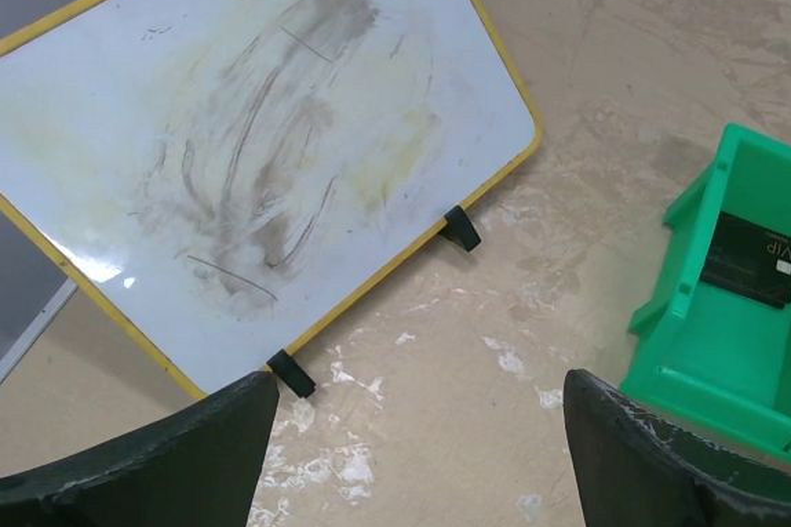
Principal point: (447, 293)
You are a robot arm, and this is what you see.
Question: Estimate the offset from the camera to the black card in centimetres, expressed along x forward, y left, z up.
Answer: [39.0, -22.3, 2.3]

